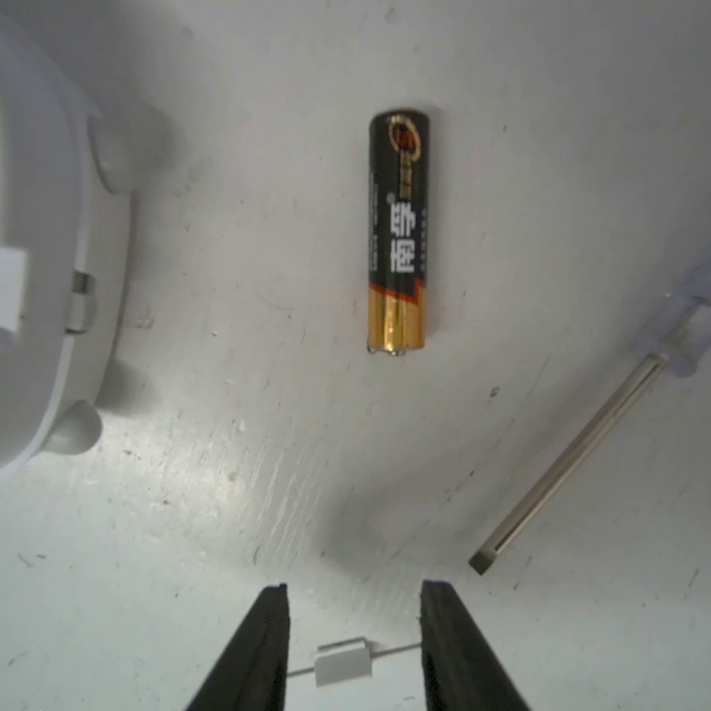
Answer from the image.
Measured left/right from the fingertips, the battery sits 1.5 centimetres to the right.
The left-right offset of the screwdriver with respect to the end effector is 8.7 centimetres to the right.
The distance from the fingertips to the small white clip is 4.1 centimetres.
